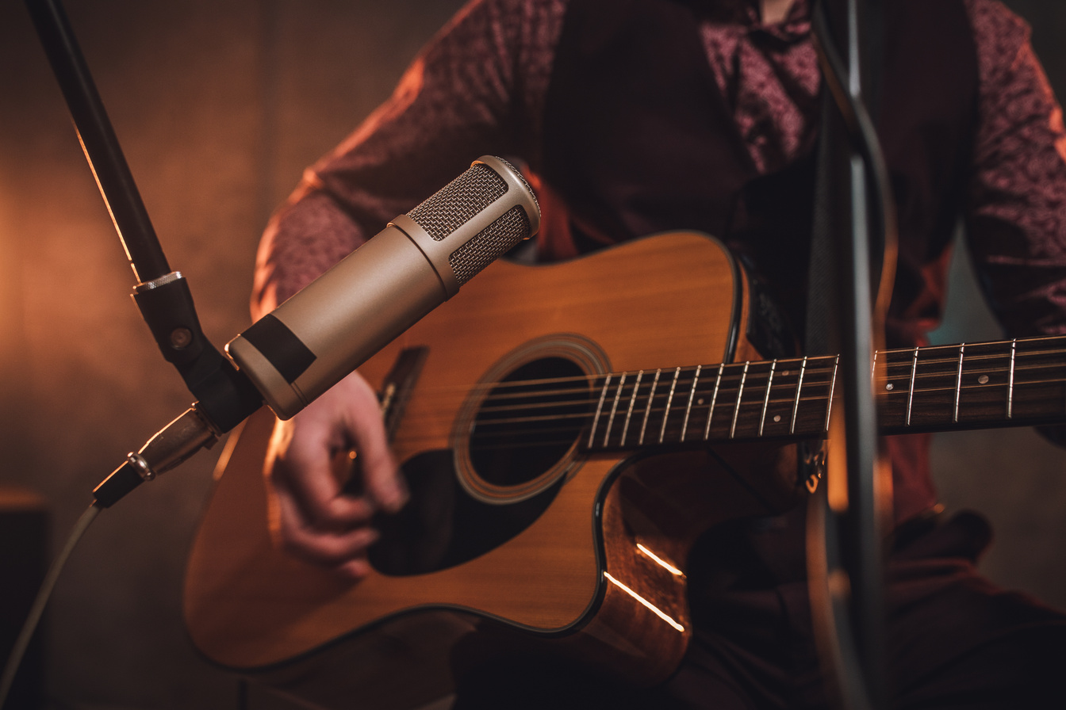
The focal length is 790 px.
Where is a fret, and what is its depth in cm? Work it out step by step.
Pixel: (797, 395)
Edges: (791, 433), (805, 356)
Span in pixels = √((805 − 791)² + (433 − 356)²) = 78 px
Actual span ≈ 4.7 cm
Distance from the camera = focal length × actual span / span in pixels = 790 × 4.7 / 78 = 47.6 cm
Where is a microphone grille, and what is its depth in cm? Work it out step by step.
Pixel: (458, 201)
Edges: (419, 226), (498, 174)
Span in pixels = √((498 − 419)² + (226 − 174)²) = 95 px
Actual span ≈ 4.5 cm
Distance from the camera = focal length × actual span / span in pixels = 790 × 4.5 / 95 = 37.4 cm
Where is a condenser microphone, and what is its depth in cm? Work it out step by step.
Pixel: (386, 285)
Edges: (254, 383), (524, 181)
Span in pixels = √((524 − 254)² + (383 − 181)²) = 337 px
Actual span ≈ 15.7 cm
Distance from the camera = focal length × actual span / span in pixels = 790 × 15.7 / 337 = 36.8 cm
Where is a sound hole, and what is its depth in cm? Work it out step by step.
Pixel: (529, 421)
Edges: (481, 478), (577, 365)
Span in pixels = √((577 − 481)² + (478 − 365)²) = 148 px
Actual span ≈ 10.9 cm
Distance from the camera = focal length × actual span / span in pixels = 790 × 10.9 / 148 = 58.2 cm
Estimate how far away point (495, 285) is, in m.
0.69
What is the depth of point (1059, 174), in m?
0.69
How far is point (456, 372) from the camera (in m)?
0.65
